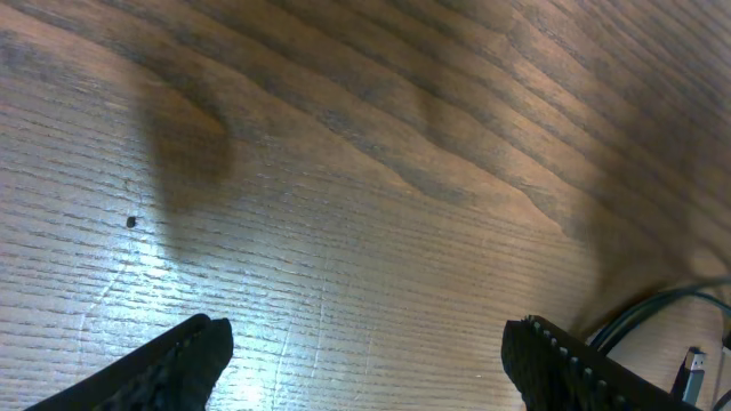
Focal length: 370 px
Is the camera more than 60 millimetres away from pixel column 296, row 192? yes
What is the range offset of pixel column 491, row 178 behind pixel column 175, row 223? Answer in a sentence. It's 36 millimetres deeper.
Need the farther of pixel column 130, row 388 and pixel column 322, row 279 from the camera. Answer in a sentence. The more distant is pixel column 322, row 279.
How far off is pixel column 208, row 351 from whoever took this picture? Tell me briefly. Maybe 96 millimetres.
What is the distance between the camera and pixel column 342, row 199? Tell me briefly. 144 millimetres or so.
